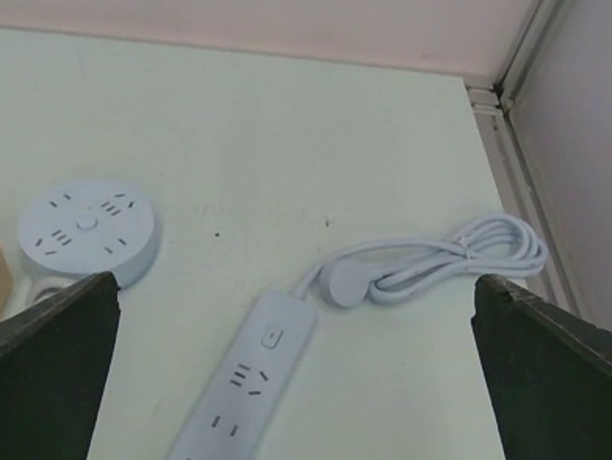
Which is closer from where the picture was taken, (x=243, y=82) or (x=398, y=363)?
(x=398, y=363)

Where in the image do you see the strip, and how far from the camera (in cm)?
(235,415), 38.7 cm

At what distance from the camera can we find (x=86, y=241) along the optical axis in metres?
0.44

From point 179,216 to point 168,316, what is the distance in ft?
0.32

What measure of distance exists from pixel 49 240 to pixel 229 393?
17.3 cm

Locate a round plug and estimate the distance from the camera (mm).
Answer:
(342, 279), 462 mm

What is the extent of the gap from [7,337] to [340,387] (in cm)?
35.8

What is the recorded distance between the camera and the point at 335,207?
0.54 m

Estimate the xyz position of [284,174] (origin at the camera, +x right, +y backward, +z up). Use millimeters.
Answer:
(-20, -560, 51)

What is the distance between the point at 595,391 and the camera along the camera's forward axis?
0.287ft

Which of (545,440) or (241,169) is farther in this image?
(241,169)

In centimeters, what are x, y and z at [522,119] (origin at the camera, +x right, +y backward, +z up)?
(24.8, -70.1, 12.7)

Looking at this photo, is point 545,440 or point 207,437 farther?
point 207,437

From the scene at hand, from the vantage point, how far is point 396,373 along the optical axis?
1.485ft

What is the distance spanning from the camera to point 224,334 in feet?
1.48

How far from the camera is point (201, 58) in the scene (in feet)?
2.12

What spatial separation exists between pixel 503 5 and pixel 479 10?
0.082 feet

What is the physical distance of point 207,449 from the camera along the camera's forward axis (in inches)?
14.60

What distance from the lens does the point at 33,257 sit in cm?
42.8
